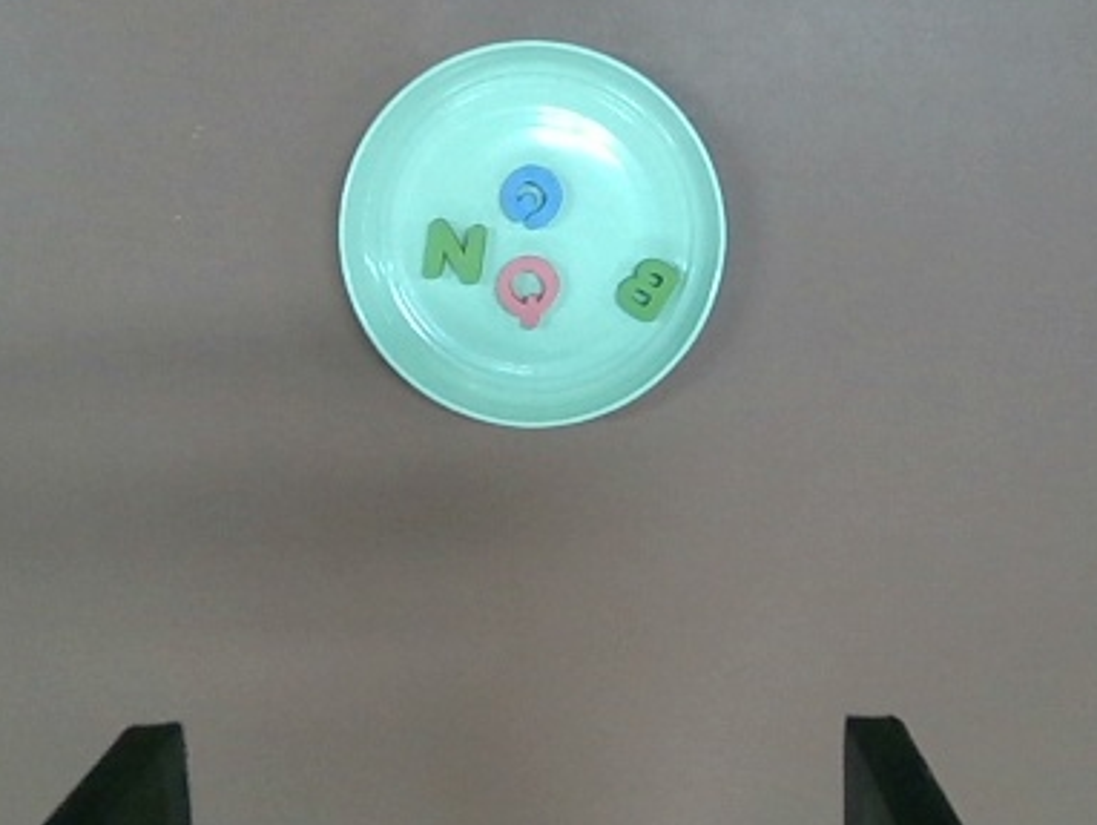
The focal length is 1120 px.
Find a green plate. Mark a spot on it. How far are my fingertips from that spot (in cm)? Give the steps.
Where the fingertips would meet: at (516, 740), depth ≈ 16.4 cm
Green plate: at (526, 380), depth ≈ 59.6 cm
Forward = object depth - fingertip depth = 59.6 - 16.4 = 43.2 cm
Right of the fingertips ≈ -2.3 cm
Down from the fingertips ≈ -3.5 cm
Straight-line distance = √(forward² + right² + down²) = √(43.2² + (-2.3)² + (-3.5)²) = 43.4 cm
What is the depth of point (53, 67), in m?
0.583
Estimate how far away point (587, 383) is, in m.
0.594
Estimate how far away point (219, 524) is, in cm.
62.2
